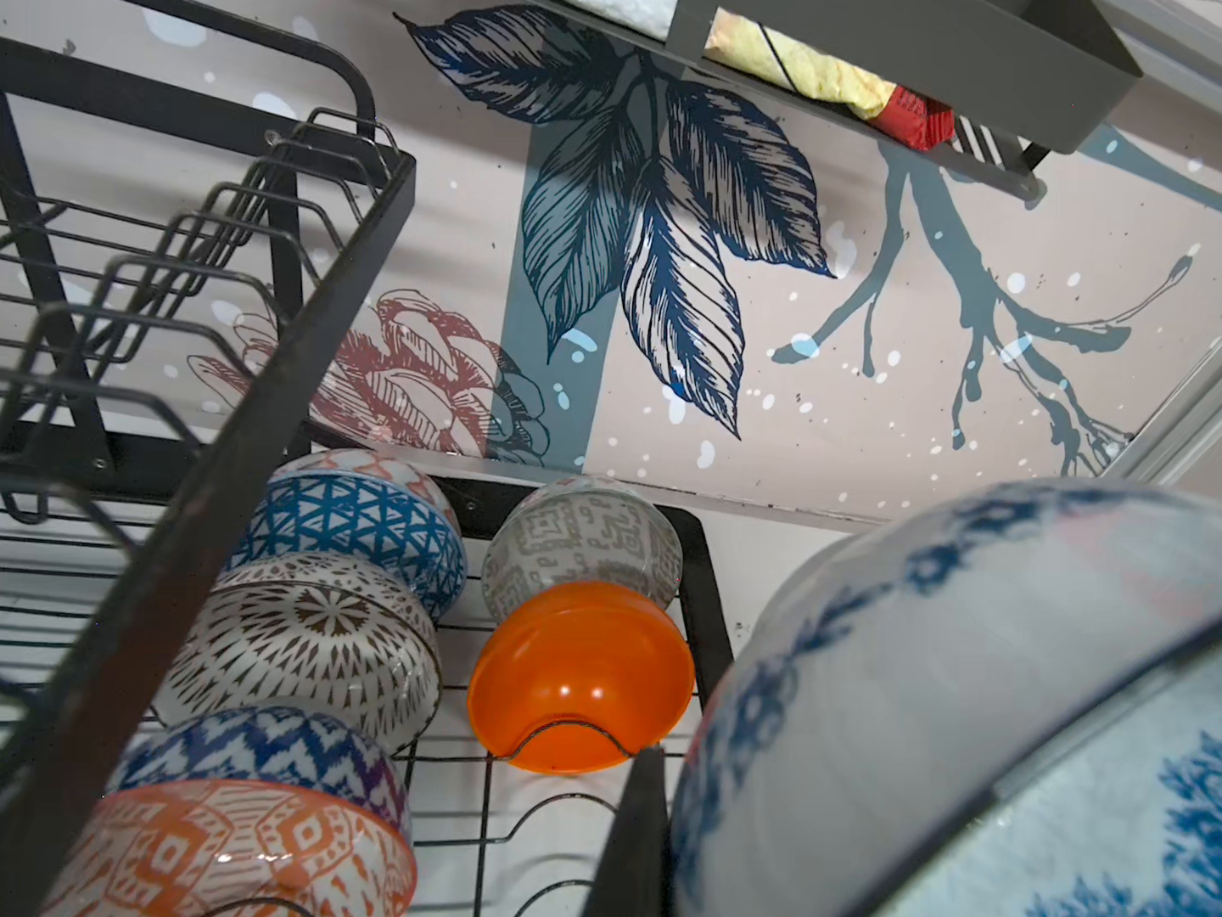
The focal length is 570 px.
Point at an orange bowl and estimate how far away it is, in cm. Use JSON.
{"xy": [588, 656], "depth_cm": 30.1}
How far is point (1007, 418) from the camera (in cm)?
57.9
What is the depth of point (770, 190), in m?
0.427
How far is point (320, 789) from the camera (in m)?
0.184
